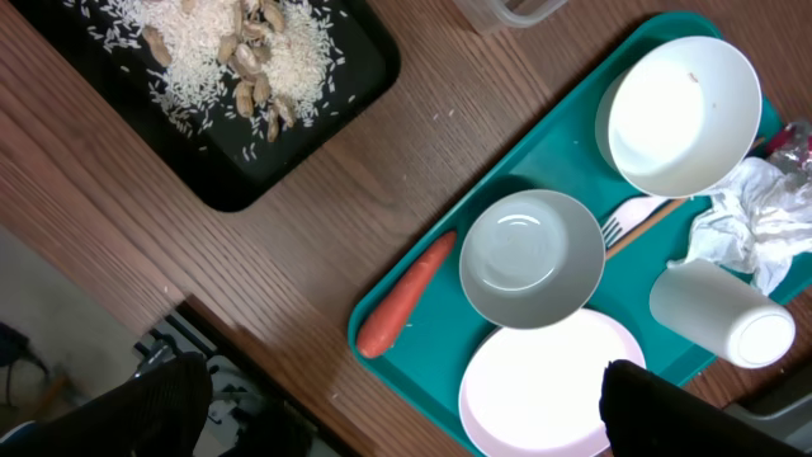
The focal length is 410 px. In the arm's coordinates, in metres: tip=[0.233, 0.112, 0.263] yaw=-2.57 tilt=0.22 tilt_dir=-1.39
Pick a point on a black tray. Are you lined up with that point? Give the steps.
Black tray: at (226, 179)
Where the gripper would land: (380, 190)
Offset right in the image ~ -0.129 m
Offset up in the image ~ 0.010 m
Image right, in the arm's axes = (cos(yaw), sin(yaw)) = (cos(-2.57), sin(-2.57)) = (-0.841, -0.541)
Image up, in the arm's axes = (-sin(yaw), cos(yaw)) = (0.541, -0.841)
Move = offset right * image right + offset up * image up = -0.129 * (-0.841, -0.541) + 0.010 * (0.541, -0.841) = (0.114, 0.061) m
New position = tip + move = (0.233, 0.112) + (0.114, 0.061) = (0.347, 0.173) m
Length of the move = sqrt(0.114**2 + 0.061**2) = 0.129 m
Lined up (within 0.02 m)? 0.129 >= 0.02, so no
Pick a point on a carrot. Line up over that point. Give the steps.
Carrot: at (378, 331)
Where the gripper would land: (380, 190)
Offset right in the image ~ -0.004 m
Offset up in the image ~ -0.120 m
Image right, in the arm's axes = (cos(yaw), sin(yaw)) = (cos(-2.57), sin(-2.57)) = (-0.841, -0.541)
Image up, in the arm's axes = (-sin(yaw), cos(yaw)) = (0.541, -0.841)
Move = offset right * image right + offset up * image up = -0.004 * (-0.841, -0.541) + (-0.120) * (0.541, -0.841) = (-0.062, 0.103) m
New position = tip + move = (0.233, 0.112) + (-0.062, 0.103) = (0.171, 0.215) m
Length of the move = sqrt((-0.062)**2 + 0.103**2) = 0.120 m
Lined up before the move (within 0.02 m)? 0.120 >= 0.02, so no
